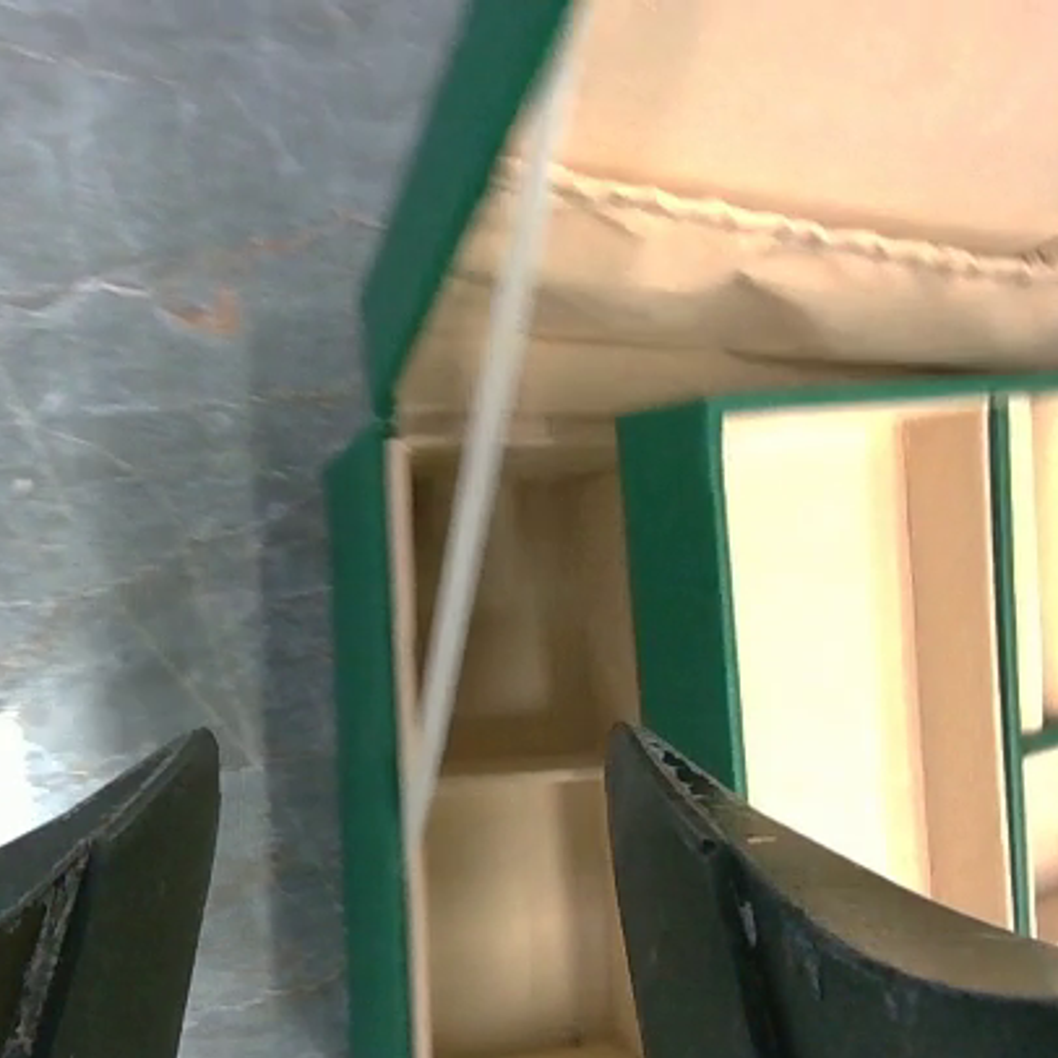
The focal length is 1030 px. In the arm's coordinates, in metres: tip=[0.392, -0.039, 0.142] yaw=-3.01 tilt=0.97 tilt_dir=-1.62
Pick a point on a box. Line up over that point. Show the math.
Box: at (723, 259)
Where the gripper would land: (293, 730)
Offset right in the picture: about 0.070 m
Offset up in the picture: about 0.094 m
Picture right, in the arm's axes = (cos(yaw), sin(yaw)) = (cos(-3.01), sin(-3.01)) = (-0.991, -0.131)
Picture up, in the arm's axes = (-sin(yaw), cos(yaw)) = (0.131, -0.991)
Move = offset right * picture right + offset up * picture up = 0.070 * (-0.991, -0.131) + 0.094 * (0.131, -0.991) = (-0.057, -0.102) m
Goal = tip + move = (0.392, -0.039) + (-0.057, -0.102) = (0.335, -0.141) m
Distance to move = sqrt((-0.057)^2 + (-0.102)^2) = 0.117 m
Already lined up (within 0.02 m)? 0.117 >= 0.02, so no
